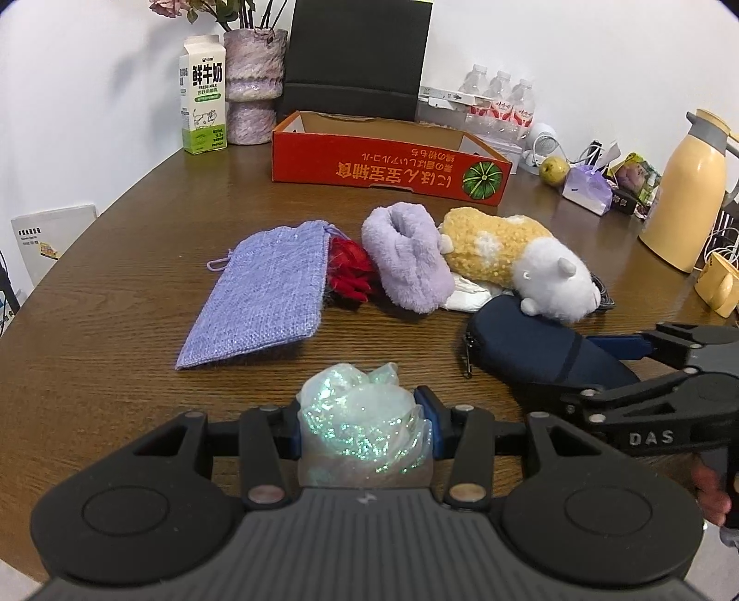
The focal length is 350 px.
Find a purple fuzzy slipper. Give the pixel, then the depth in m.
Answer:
[407,259], 0.202 m

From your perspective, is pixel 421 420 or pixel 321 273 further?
pixel 321 273

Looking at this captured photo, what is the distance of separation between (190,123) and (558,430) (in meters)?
0.66

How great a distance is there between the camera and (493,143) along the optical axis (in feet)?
2.00

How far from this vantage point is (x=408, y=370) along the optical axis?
20.7 centimetres

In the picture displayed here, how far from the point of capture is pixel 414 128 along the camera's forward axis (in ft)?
1.92

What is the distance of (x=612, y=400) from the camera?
129 millimetres

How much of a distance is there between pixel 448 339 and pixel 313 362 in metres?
0.09

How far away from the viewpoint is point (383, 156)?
409mm

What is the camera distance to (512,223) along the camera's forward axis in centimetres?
23.6

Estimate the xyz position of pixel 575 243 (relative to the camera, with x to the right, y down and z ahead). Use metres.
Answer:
(0.293, -0.091, 0.416)

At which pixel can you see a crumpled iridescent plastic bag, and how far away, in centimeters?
(365, 407), 11.6 centimeters

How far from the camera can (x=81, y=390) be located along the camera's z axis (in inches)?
6.09

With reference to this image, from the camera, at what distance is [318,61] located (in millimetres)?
507

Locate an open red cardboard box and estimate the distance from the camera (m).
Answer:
(393, 167), 0.420 m

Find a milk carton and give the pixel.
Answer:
(203,97)

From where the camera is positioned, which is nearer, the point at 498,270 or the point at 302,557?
the point at 302,557

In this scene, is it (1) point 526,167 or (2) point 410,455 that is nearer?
(2) point 410,455

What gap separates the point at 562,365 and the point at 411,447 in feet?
0.42

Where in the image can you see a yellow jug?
[688,190]

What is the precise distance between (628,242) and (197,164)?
2.479ft

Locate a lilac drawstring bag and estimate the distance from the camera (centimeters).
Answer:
[268, 291], 19.7 centimeters

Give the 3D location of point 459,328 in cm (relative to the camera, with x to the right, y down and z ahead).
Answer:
(6.6, 1.5, 24.2)
